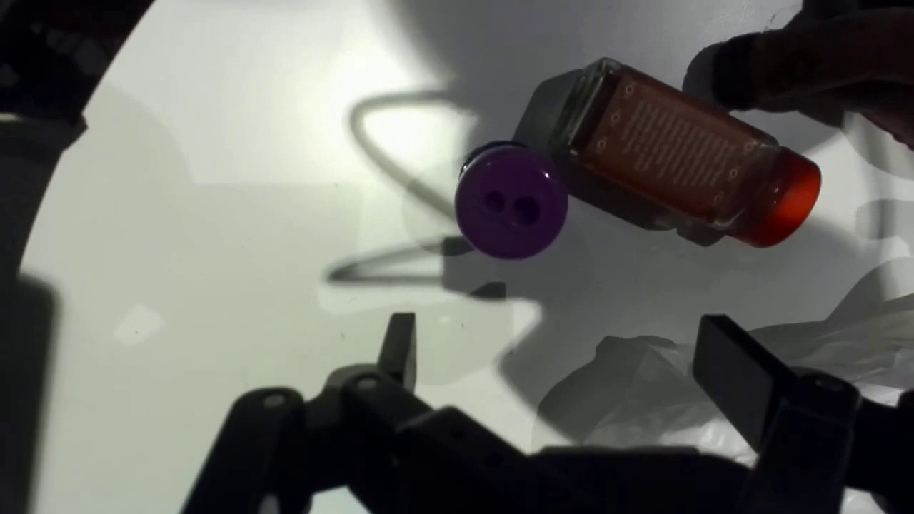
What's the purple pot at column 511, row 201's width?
That'd be about 4.5 cm.

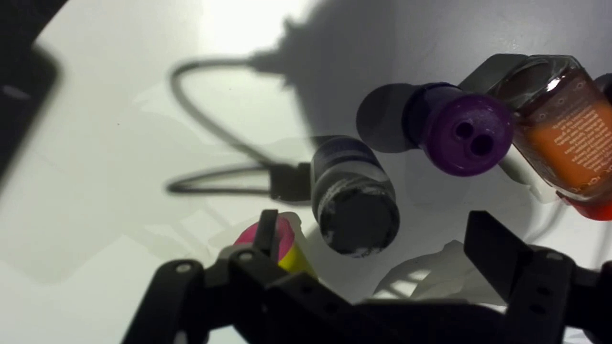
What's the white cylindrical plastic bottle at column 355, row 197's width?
That'd be about 4.4 cm.

